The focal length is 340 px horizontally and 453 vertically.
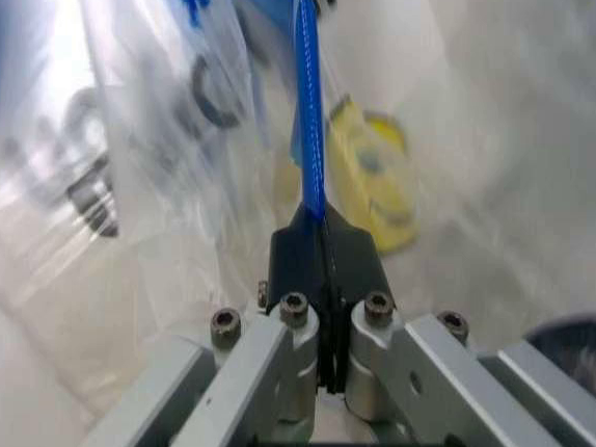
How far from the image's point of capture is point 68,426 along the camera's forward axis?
228mm

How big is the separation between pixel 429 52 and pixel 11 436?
0.410m

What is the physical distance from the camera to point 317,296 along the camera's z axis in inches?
3.76

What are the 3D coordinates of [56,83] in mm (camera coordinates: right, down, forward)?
(-159, -69, 212)

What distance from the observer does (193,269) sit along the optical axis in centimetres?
19.0

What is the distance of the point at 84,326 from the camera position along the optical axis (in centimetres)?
18.9

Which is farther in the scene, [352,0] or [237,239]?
[352,0]

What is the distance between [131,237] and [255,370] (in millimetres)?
139

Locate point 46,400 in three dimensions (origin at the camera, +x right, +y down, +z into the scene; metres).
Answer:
(-0.168, 0.089, 0.215)

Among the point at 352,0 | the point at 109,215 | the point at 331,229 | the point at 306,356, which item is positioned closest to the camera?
the point at 306,356

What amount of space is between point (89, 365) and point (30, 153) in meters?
0.105

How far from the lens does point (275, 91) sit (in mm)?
214

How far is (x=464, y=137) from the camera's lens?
12.56 inches

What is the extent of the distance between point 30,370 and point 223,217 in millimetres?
148

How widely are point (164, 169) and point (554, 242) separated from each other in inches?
12.70

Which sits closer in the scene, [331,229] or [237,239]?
[331,229]

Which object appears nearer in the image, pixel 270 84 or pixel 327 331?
pixel 327 331

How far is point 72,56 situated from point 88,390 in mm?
165

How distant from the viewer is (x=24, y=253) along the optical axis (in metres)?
0.171

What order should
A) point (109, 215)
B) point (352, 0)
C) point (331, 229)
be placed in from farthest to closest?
point (352, 0)
point (109, 215)
point (331, 229)

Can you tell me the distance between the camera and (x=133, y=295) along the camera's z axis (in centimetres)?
18.6

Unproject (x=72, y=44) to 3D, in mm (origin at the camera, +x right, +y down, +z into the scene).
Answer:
(-153, -91, 218)

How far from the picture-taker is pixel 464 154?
12.52 inches
